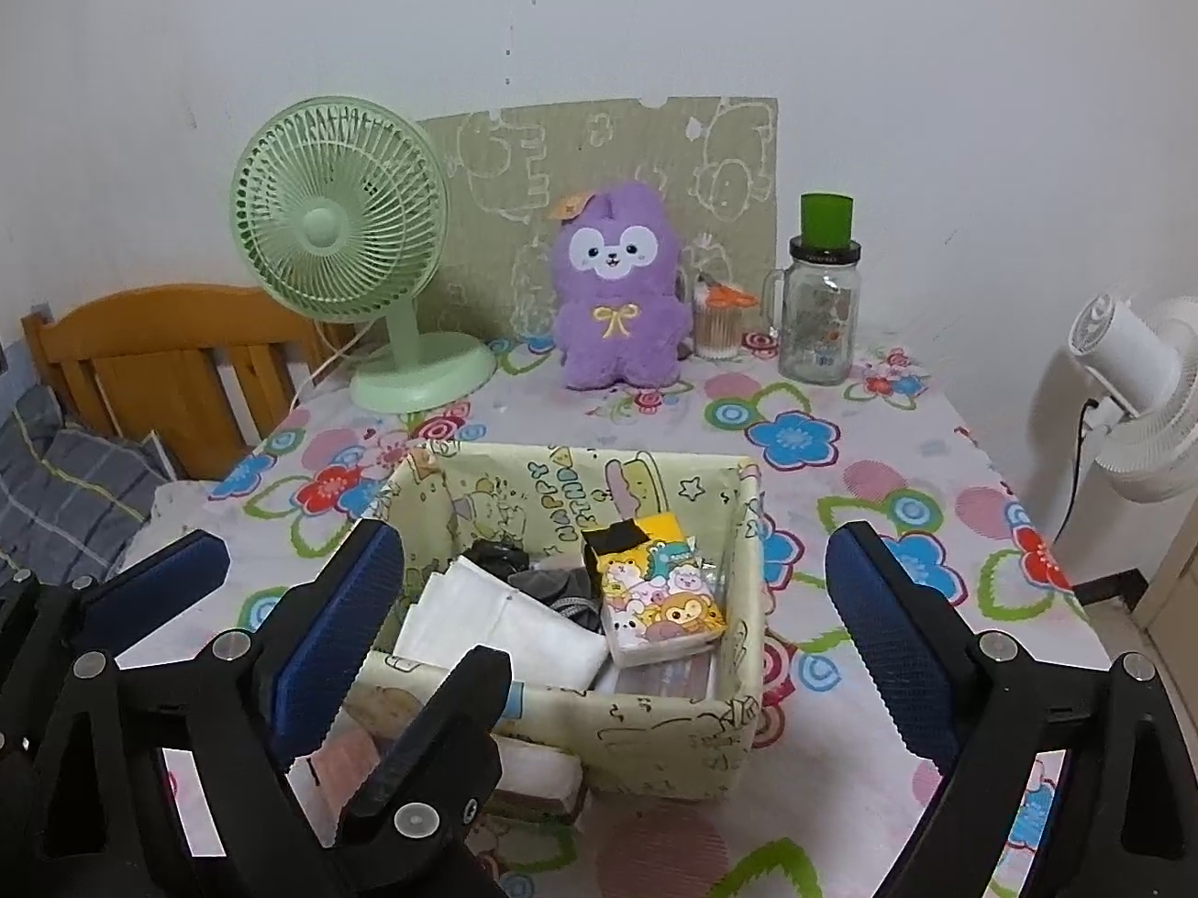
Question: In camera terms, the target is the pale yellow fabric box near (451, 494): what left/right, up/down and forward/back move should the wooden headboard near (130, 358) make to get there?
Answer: right 0.775 metres; down 0.100 metres; back 0.417 metres

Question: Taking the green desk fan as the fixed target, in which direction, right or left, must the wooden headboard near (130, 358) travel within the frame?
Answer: right

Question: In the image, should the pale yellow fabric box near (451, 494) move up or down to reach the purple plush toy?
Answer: up

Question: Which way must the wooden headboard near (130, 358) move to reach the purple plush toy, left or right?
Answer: right

